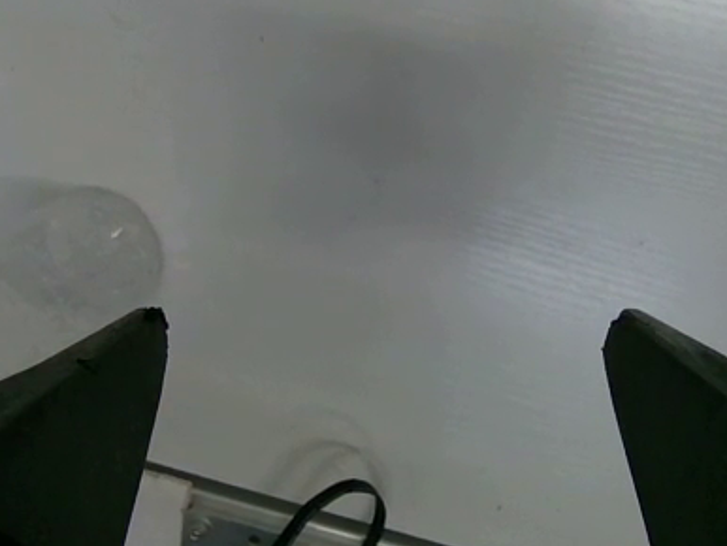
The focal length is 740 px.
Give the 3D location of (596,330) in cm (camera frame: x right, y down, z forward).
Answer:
(10.4, 2.5, 32.9)

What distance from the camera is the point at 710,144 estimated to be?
0.931 feet

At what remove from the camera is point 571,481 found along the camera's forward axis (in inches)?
14.40

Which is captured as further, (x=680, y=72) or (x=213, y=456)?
(x=213, y=456)

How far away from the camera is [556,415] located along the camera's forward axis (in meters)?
0.351

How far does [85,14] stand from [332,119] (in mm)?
115

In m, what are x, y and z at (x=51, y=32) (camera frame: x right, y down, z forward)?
(-0.135, -0.104, 0.319)

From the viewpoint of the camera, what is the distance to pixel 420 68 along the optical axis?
0.294 meters

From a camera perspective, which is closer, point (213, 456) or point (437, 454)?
point (437, 454)

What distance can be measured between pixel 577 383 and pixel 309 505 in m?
0.135

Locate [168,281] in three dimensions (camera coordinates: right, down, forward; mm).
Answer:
(-94, 4, 363)

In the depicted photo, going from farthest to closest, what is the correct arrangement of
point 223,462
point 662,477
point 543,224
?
point 223,462, point 543,224, point 662,477

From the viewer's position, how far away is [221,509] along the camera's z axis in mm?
413

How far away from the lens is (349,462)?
38.8cm

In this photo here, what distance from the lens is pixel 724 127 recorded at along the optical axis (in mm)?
280

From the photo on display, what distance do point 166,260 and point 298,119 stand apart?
0.099 m

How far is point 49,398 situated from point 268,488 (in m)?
0.319

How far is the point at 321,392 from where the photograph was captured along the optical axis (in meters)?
0.373

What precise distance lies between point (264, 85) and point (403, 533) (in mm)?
244

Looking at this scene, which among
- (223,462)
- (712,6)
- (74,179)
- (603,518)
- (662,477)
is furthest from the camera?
(223,462)

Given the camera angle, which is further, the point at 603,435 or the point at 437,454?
the point at 437,454

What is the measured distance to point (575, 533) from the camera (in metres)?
0.379

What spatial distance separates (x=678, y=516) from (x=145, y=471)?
1.156ft
